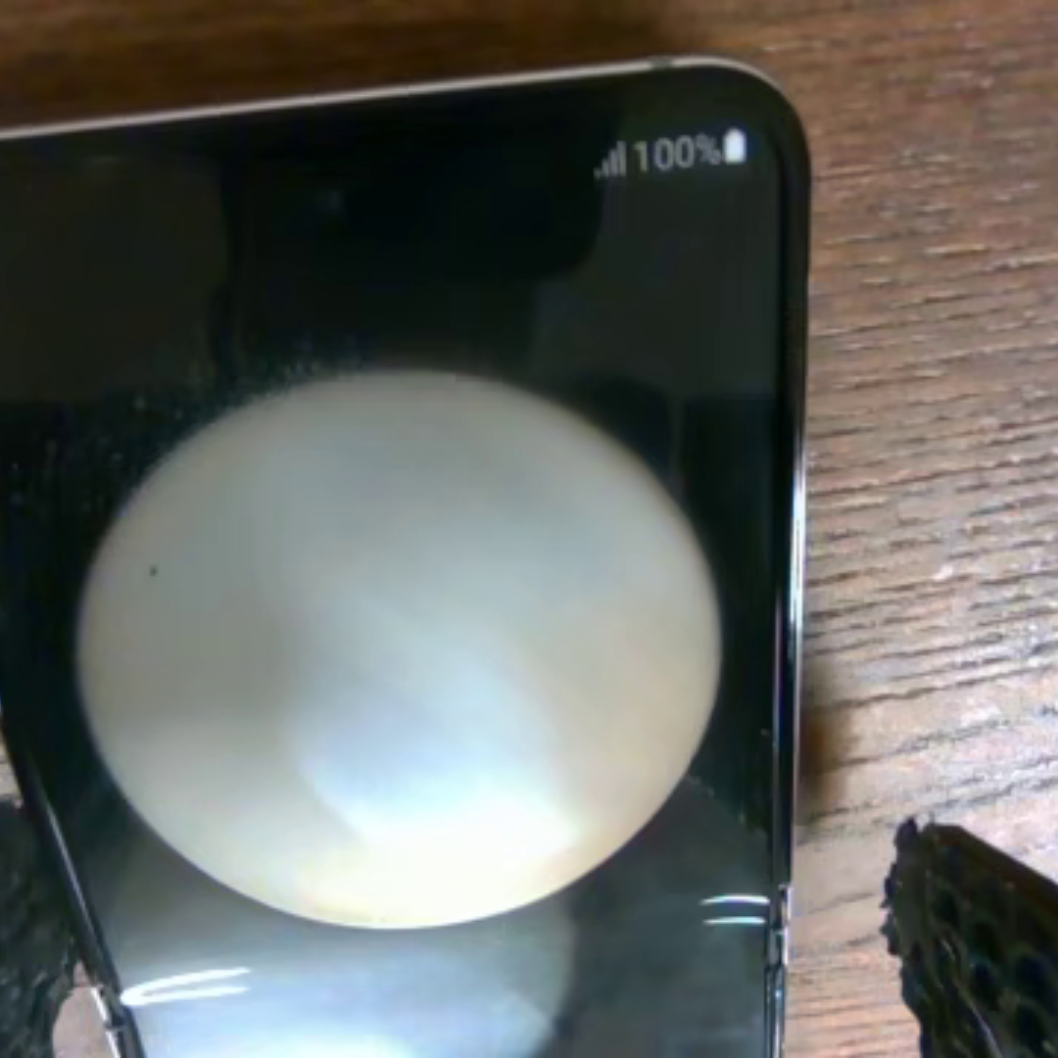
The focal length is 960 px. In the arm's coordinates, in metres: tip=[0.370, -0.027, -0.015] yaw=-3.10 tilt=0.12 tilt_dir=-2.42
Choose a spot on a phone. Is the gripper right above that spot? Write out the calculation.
Phone: at (524, 233)
Going straight down, the gripper lands at: (494, 867)
Gap right in the image ≈ 0.002 m
Gap up in the image ≈ 0.061 m
Image right, in the arm's axes = (cos(yaw), sin(yaw)) = (cos(-3.10), sin(-3.10)) = (-0.999, -0.042)
Image up, in the arm's axes = (-sin(yaw), cos(yaw)) = (0.042, -0.999)
Move = gap right · image right + gap up · image up = 0.002 · (-0.999, -0.042) + 0.061 · (0.042, -0.999) = (0.001, -0.061) m
New position = tip + move = (0.370, -0.027) + (0.001, -0.061) = (0.371, -0.088) m
Length of the move = √(0.001² + (-0.061)²) = 0.061 m
Lined up (within 0.02 m)? 0.061 ≥ 0.02, so no
